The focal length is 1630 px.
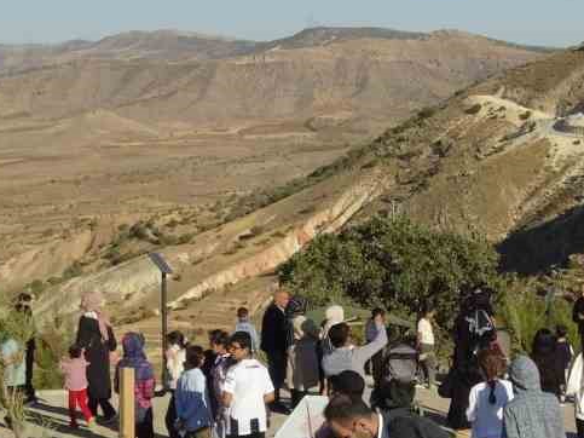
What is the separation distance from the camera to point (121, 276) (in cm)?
6912

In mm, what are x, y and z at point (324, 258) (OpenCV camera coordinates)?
(962, 1149, 48038)

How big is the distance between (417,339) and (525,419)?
9.58 metres

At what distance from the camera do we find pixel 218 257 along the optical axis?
79.3 meters

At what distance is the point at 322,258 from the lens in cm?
4808

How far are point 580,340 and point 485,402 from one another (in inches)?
153

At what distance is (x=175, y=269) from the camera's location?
76231 mm

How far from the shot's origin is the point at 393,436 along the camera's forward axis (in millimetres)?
7911

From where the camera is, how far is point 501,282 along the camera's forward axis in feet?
147

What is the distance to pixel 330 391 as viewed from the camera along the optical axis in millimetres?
15666

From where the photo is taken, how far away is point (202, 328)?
56.7 metres

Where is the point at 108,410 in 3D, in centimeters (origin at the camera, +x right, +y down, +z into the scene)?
(-207, 219, 1891)

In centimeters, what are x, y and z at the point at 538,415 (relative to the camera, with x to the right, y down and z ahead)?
(155, 124, 1019)

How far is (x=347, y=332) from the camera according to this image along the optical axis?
50.7ft
